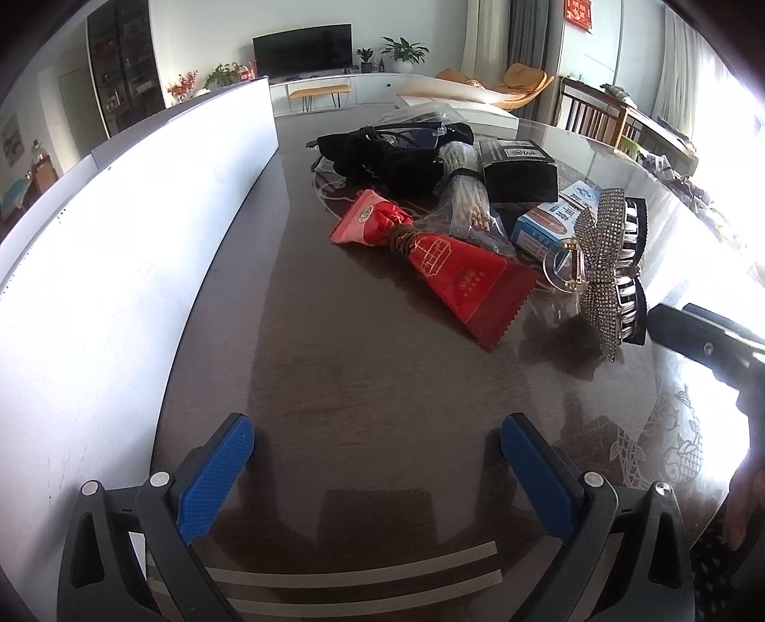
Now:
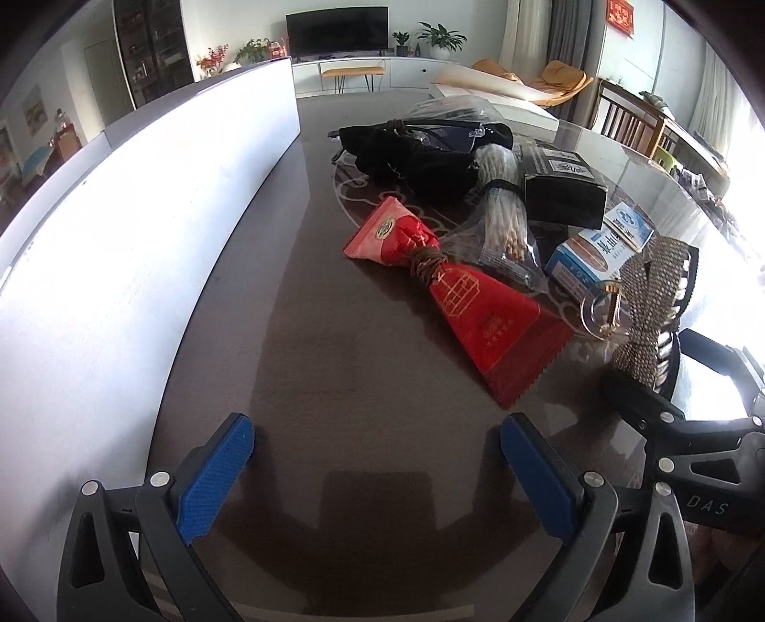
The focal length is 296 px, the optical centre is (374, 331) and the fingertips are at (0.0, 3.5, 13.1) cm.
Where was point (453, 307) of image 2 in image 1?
[430, 268]
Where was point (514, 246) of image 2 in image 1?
[478, 219]
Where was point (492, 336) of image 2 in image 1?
[467, 288]
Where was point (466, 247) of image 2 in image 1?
[437, 226]
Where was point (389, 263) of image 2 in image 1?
[371, 243]
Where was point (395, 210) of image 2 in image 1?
[372, 198]
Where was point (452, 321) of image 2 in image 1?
[430, 281]
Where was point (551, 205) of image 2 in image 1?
[510, 186]
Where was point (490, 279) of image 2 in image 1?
[460, 242]
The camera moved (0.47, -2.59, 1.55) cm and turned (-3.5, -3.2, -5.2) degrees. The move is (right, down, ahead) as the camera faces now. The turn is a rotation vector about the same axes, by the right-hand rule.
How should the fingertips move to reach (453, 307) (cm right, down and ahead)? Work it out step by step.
Match in image 1: (430, 268)
Lens distortion: small
Without the rotation = (430, 268) rotated by (3.5, 3.2, 5.2) degrees = (455, 254)
Parallax in y = 254 − 307 = -53 px
Pixels from centre = 254 − 331 = -77 px
Depth = (focal length × move down − pixels from centre × move ahead) / parallax = (296 × (-2.59) − (-77) × 1.55) / (-53) = (-766.64 − (-119.35)) / (-53) = -647.29 / (-53) = 12.2 cm
Right of the camera = (x − centre x) × depth / focal length = (453 − 374) × 12.2 / 296 = 3.3 cm
Down from the camera = (y − centre y) × depth / focal length = (307 − 331) × 12.2 / 296 = -1.0 cm
From the fingertips = (right, down, depth) − fingertips = (3.3, -1.0, 12.2) − (0.0, 3.5, 13.1) = (3.3, -4.5, -0.9) cm
Between the fingers? no
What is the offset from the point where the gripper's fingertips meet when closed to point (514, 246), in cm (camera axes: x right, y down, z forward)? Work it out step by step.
Match in image 1: (478, 219)
Lens distortion: noticeable, but triangulation still works here
Without the rotation = (478, 219) rotated by (3.5, 3.2, 5.2) degrees = (511, 206)
Parallax in y = 206 − 246 = -40 px
Pixels from centre = 206 − 331 = -125 px
Depth = (focal length × move down − pixels from centre × move ahead) / parallax = (296 × (-2.59) − (-125) × 1.55) / (-40) = (-766.64 − (-193.75)) / (-40) = -572.89 / (-40) = 14.3 cm
Right of the camera ≈ 7.6 cm
Down from the camera ≈ -4.6 cm
From the fingertips = (right, down, depth) − fingertips = (7.6, -4.6, 14.3) − (0.0, 3.5, 13.1) = (7.6, -8.1, 1.2) cm
Between the fingers? no
